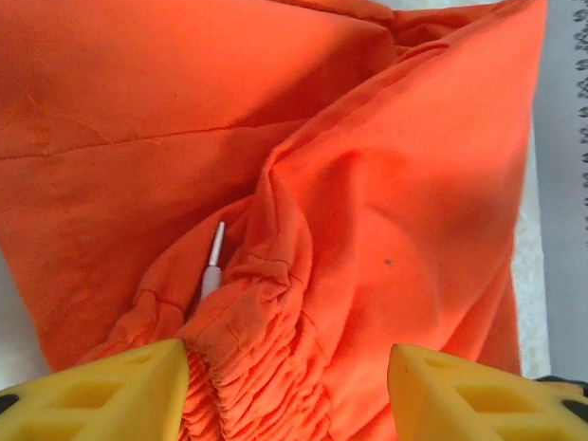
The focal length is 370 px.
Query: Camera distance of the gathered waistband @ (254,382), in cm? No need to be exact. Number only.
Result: 10
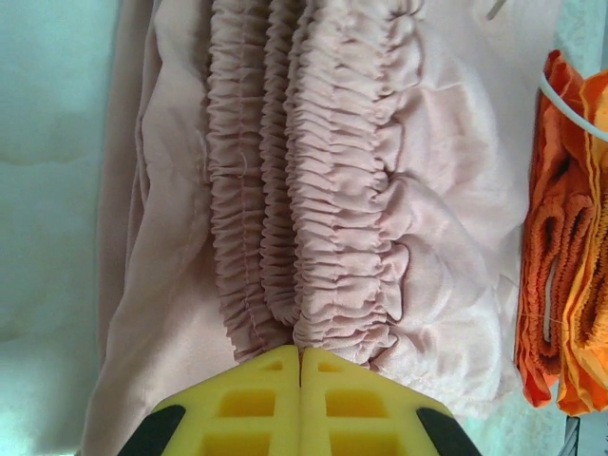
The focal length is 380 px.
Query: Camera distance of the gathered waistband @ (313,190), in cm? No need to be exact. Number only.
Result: 10
